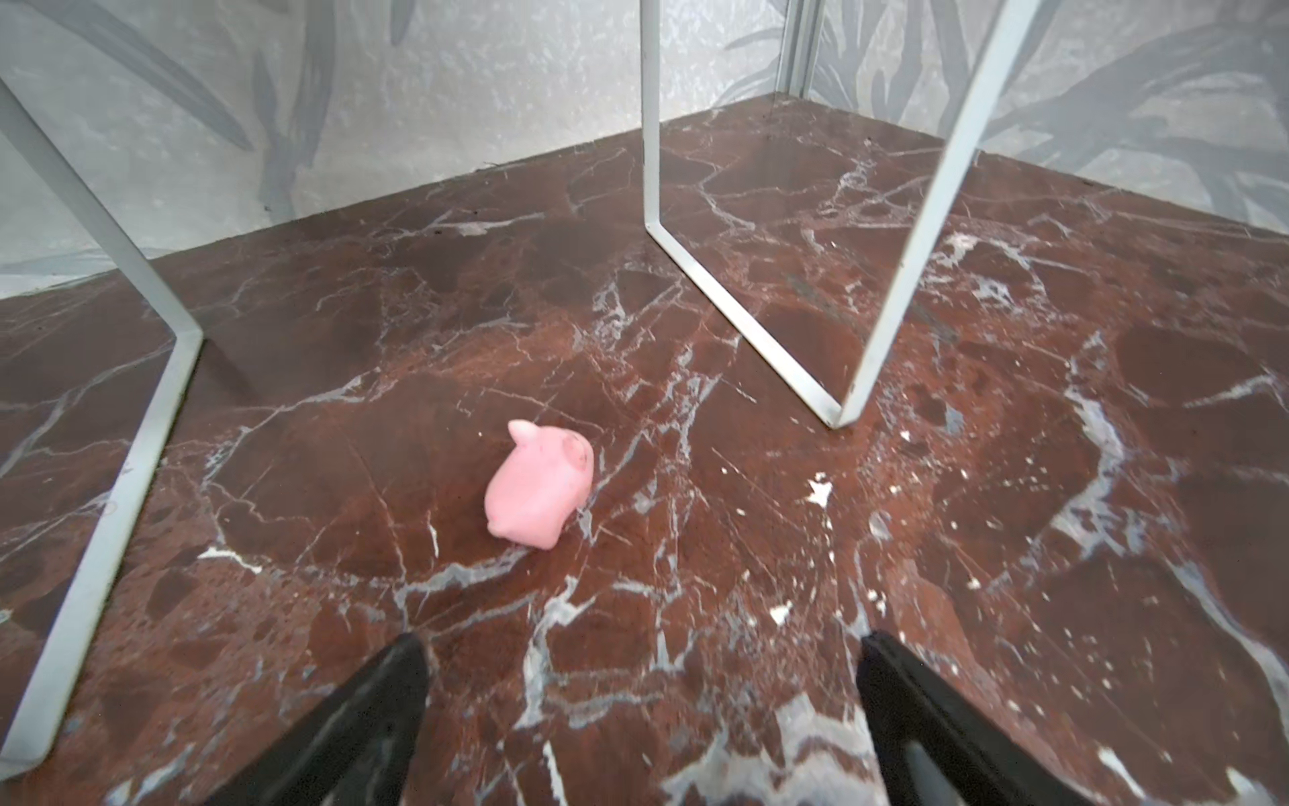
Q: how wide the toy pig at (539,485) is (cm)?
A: 3.3
